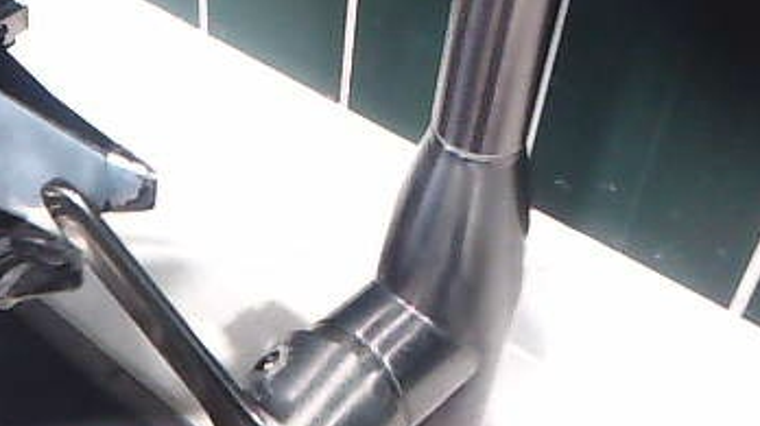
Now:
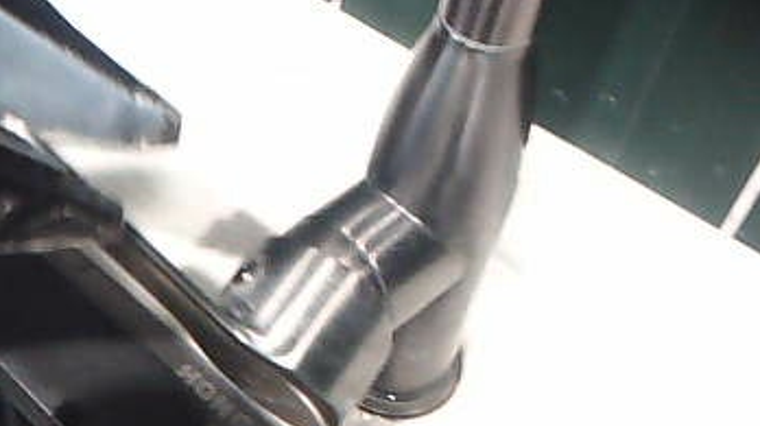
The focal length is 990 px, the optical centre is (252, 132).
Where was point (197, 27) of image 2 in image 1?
[214, 130]
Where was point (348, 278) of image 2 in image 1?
[364, 374]
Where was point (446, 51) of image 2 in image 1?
[441, 161]
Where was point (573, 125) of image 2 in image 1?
[576, 213]
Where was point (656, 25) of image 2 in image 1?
[646, 118]
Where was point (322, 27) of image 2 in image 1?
[332, 131]
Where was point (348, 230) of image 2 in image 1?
[361, 332]
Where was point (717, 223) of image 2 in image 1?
[725, 304]
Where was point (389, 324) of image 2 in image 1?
[405, 423]
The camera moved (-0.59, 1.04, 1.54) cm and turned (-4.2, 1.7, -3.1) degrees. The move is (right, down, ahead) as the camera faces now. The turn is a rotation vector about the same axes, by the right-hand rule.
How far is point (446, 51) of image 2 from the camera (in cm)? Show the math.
Same point in image 1: (441, 161)
Lens distortion: small
Corrected for the turn = (441, 161) rotated by (4.2, -1.7, 3.1) degrees = (411, 98)
Disparity in y = 98 - 51 = 47 px
Pixels from centre = 98 - 132 = -34 px
Depth = (focal length × move down - pixels from centre × move ahead) / disparity = (990 × 1.04 - (-34) × 1.54) / 47 = (1029.6 - (-52.36)) / 47 = 1081.96 / 47 = 23.0 cm
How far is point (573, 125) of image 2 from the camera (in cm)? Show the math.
Same point in image 1: (576, 213)
Lens distortion: small
Corrected for the turn = (576, 213) rotated by (4.2, -1.7, 3.1) degrees = (540, 156)
Disparity in x = 540 - 573 = -33 px
Pixels from centre = 540 - 252 = 288 px
Depth = (focal length × move right - pixels from centre × move ahead) / disparity = (990 × (-0.59) - 288 × 1.54) / (-33) = (-584.1 - 443.52) / (-33) = -1027.62 / (-33) = 31.1 cm
